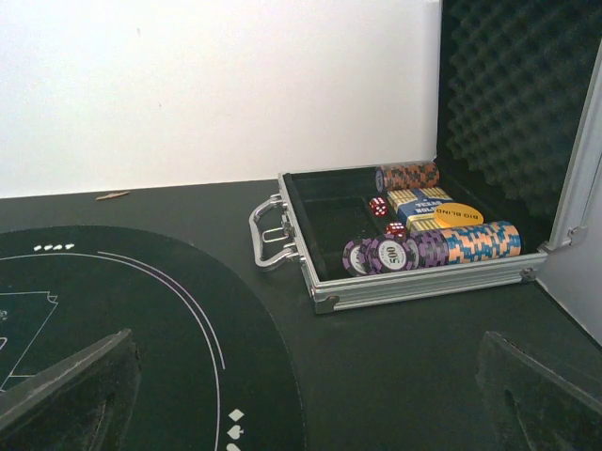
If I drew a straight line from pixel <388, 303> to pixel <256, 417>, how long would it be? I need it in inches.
5.6 in
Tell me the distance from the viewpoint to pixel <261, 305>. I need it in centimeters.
30.7 cm
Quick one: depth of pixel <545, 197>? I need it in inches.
12.1 in
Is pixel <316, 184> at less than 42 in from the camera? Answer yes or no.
Yes
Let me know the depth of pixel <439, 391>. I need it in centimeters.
24.1 cm
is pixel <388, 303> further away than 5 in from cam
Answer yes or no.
Yes
